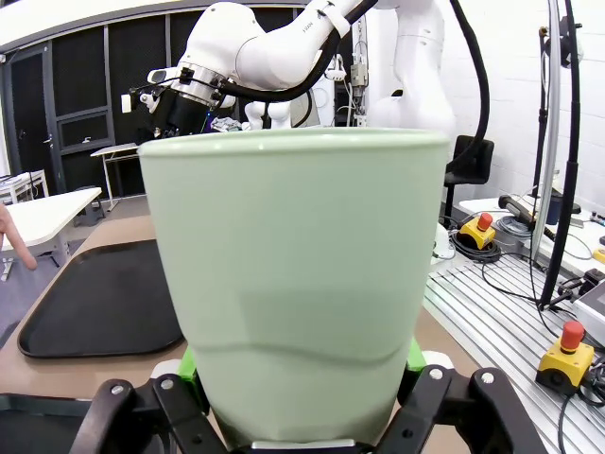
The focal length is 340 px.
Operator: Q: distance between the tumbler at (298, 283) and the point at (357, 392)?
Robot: around 0.040 m
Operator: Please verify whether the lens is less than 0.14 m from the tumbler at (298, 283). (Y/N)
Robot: Y
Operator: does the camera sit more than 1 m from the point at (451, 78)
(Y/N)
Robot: Y
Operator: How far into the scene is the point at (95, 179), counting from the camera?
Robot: around 4.293 m
